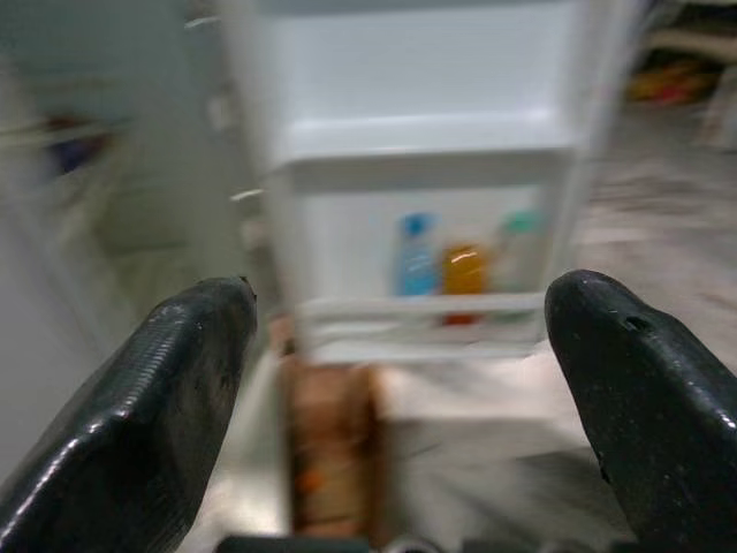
Tell me the distance from the camera to pixel (386, 220). In cm, please.
Looking through the camera, pixel (386, 220) is about 54.4 cm away.
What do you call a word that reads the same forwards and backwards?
A palindrome
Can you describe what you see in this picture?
A blurry view between two black gripper fingers shows an open white refrigerator door with a few colorful bottles on one of its shelves.
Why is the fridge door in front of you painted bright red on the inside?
The inside of the fridge door isn't red; it's white.
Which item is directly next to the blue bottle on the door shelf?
The orange item
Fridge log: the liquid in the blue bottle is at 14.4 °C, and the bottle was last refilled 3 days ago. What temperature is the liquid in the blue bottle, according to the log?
The log puts the liquid in the blue bottle at 14.4 °C.
